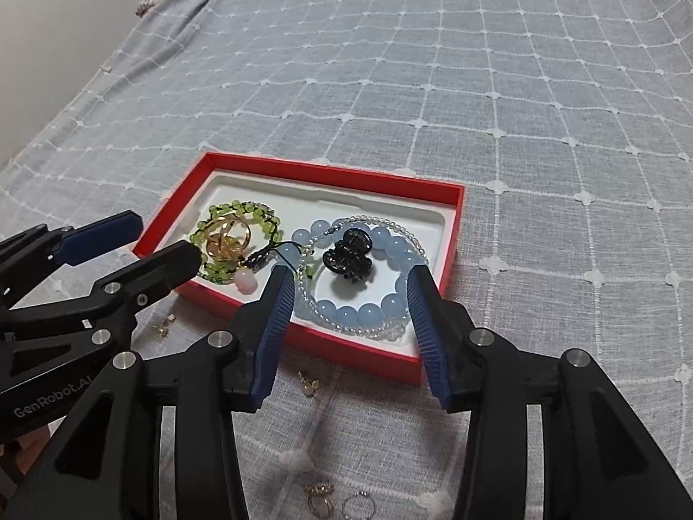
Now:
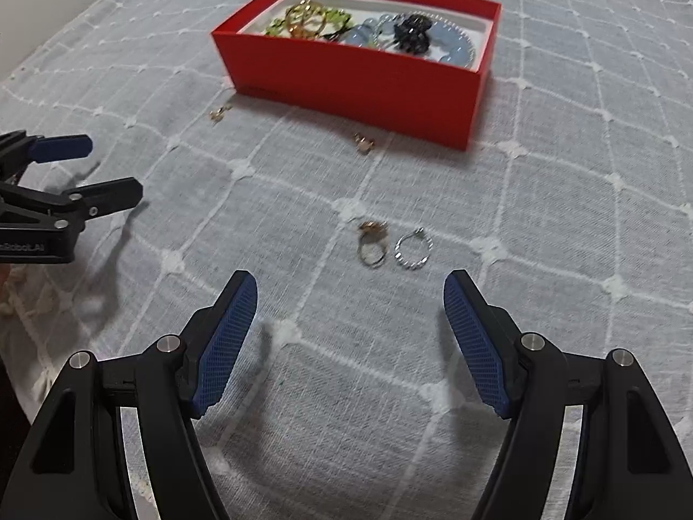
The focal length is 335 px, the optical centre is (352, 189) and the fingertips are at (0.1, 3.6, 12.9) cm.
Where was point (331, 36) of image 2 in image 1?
[259, 255]
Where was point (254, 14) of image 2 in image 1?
[178, 211]
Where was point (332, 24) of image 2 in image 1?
[261, 229]
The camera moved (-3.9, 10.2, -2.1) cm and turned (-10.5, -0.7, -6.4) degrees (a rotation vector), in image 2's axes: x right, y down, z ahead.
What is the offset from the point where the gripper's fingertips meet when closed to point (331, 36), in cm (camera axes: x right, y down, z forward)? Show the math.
In image 1: (259, 255)
Lens distortion: too large to triangulate
Depth ≈ 20.9 cm
Right of the camera ≈ -1.5 cm
Down from the camera ≈ -10.3 cm
Offset = (right, down, depth) - fingertips = (-1.5, -10.3, 20.9) - (0.1, 3.6, 12.9) = (-1.6, -13.9, 8.0) cm
Between the fingers? no
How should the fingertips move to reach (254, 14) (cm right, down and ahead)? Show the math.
In image 1: (178, 211)
Lens distortion: too large to triangulate
Depth ≈ 23.3 cm
Right of the camera ≈ -7.9 cm
Down from the camera ≈ -14.0 cm
Offset = (right, down, depth) - fingertips = (-7.9, -14.0, 23.3) - (0.1, 3.6, 12.9) = (-8.0, -17.6, 10.4) cm
Between the fingers? no
